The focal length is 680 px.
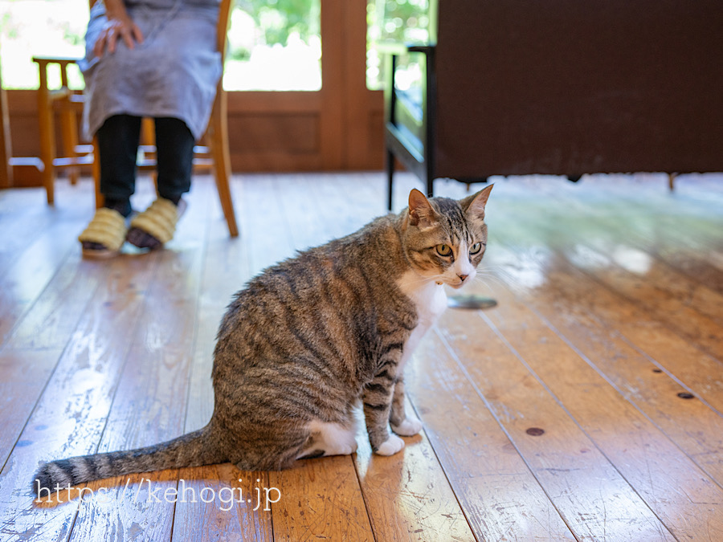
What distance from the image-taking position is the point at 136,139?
2688mm

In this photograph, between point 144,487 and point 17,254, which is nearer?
point 144,487

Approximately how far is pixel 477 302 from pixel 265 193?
77.6 inches

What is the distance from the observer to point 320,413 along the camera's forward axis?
130cm

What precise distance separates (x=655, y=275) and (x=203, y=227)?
1.92 m

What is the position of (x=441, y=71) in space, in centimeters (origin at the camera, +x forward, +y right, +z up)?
(229, 27, 67)

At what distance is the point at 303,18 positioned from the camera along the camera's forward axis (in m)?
4.33

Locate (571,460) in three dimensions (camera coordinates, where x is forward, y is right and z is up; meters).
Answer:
(1.36, 0.42, -0.38)

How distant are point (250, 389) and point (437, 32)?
57.9 inches

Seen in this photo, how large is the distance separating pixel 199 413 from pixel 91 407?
0.25 m

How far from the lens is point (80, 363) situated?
1773mm

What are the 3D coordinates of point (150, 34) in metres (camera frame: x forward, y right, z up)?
(2.62, -0.81, 0.91)

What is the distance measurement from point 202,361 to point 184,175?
1.19 m

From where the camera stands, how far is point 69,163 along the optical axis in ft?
11.6

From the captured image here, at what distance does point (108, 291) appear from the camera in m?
2.31

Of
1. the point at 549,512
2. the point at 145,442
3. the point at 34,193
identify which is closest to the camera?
the point at 549,512

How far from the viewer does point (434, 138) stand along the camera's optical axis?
2.38 meters

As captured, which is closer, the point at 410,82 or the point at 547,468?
the point at 547,468

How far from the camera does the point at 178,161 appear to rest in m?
2.71

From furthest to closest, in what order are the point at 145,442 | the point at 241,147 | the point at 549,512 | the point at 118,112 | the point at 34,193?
the point at 241,147, the point at 34,193, the point at 118,112, the point at 145,442, the point at 549,512

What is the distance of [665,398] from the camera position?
160cm

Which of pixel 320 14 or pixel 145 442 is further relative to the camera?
pixel 320 14

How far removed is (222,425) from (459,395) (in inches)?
23.8
